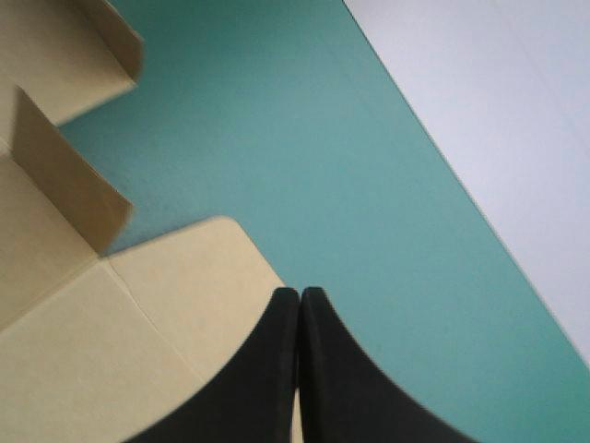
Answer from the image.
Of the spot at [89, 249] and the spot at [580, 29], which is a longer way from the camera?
spot at [580, 29]
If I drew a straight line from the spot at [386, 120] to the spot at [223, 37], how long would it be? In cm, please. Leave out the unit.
18.8
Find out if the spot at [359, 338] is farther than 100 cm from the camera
No.
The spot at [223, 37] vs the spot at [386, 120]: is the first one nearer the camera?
Yes.
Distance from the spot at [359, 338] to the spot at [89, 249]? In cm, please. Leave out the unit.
24.7
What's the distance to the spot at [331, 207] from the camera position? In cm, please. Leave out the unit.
43.3
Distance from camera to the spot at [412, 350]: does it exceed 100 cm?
No.
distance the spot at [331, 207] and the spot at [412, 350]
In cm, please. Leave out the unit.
16.4
